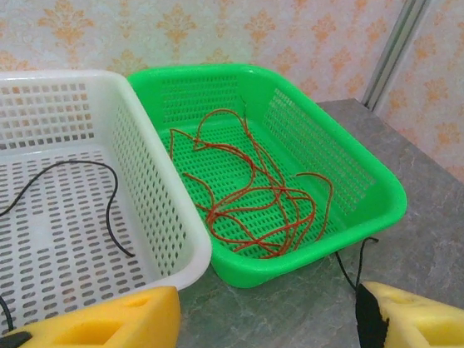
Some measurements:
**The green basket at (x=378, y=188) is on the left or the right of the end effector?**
right

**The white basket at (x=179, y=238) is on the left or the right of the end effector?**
left

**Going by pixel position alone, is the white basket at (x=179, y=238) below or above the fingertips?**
above

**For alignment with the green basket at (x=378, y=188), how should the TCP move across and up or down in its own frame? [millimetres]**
141 mm to the right; 117 mm down

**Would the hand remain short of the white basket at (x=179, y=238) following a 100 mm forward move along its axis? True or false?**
true

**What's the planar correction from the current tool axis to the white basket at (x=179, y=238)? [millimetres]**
79 mm to the left; 104 mm down

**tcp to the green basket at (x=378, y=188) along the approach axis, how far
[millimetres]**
~299 mm

